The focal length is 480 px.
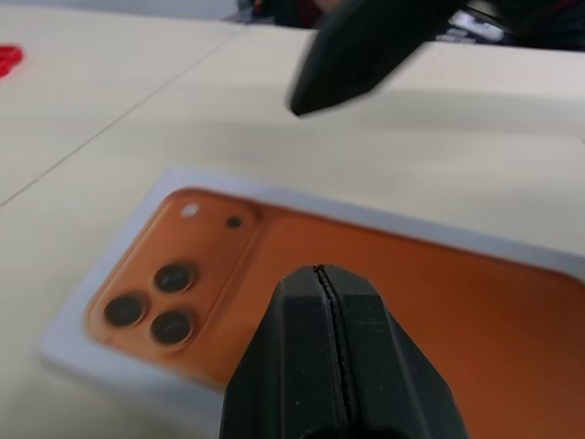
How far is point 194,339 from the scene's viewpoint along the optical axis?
134 millimetres

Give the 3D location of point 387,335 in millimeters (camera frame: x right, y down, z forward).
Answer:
(14, 17, 68)

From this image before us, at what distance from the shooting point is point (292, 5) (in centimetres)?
81.9

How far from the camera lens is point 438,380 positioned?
0.213 ft

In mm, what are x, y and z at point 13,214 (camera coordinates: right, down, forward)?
(-165, -3, 274)

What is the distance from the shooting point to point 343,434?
5.6cm

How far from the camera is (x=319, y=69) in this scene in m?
0.169

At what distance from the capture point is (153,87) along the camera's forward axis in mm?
433

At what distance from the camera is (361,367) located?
0.063 metres

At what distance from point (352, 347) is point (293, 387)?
0.42 inches

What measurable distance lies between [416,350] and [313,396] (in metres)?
0.019

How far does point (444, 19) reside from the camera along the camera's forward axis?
162mm

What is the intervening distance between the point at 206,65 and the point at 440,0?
14.03 inches

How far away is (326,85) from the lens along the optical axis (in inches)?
6.76

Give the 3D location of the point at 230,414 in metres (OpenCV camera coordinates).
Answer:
(-0.008, 0.026, 0.062)
